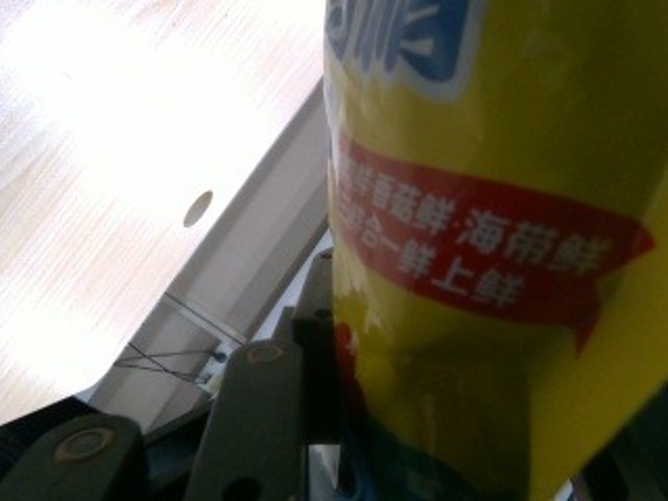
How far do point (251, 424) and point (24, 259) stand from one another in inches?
11.44

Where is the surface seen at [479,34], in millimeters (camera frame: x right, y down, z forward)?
(15, -22, 45)

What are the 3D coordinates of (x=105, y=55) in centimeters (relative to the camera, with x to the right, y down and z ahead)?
(-12.0, -10.4, 25.1)

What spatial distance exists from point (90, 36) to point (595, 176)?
258mm

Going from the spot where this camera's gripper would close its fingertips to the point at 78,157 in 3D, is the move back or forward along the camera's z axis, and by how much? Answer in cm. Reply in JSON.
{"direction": "forward", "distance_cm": 16.9}

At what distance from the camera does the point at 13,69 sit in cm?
20.7

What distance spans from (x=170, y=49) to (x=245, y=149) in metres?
0.225

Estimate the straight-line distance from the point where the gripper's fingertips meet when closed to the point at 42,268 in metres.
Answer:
0.293

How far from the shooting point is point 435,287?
0.181ft

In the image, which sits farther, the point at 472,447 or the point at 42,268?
the point at 42,268

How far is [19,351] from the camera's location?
13.76 inches

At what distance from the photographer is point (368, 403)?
6.8cm

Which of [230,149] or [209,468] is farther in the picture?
[230,149]

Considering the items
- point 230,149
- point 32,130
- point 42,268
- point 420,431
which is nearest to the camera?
point 420,431

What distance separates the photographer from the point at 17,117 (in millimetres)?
224

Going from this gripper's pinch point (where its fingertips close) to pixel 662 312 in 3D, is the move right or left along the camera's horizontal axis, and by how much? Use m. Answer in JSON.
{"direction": "right", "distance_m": 0.018}

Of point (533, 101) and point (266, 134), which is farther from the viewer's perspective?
point (266, 134)

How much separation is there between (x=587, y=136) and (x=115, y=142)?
0.313m

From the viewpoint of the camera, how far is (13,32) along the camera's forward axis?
19.7 centimetres

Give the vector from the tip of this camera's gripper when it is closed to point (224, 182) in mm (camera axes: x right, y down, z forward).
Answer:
(-141, -85, 412)

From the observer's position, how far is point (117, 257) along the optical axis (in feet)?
1.314

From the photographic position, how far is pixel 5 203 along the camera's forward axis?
25.1 cm

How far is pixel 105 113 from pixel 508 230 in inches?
11.31

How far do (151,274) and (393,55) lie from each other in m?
0.478

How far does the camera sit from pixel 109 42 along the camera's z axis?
247 mm

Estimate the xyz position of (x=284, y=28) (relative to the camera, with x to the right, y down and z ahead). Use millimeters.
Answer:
(-44, -203, 418)

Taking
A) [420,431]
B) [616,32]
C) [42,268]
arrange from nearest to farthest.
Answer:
[616,32] → [420,431] → [42,268]
